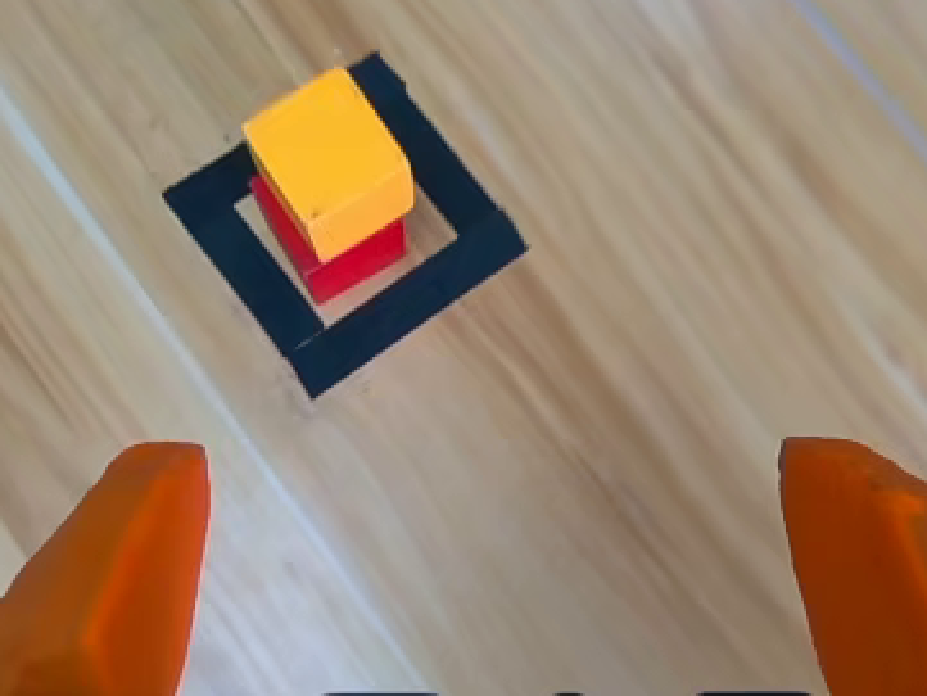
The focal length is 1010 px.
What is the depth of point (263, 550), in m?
0.372
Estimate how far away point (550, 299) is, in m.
0.390
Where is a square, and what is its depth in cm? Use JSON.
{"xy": [335, 165], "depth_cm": 31.2}
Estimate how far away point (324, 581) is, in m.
0.371
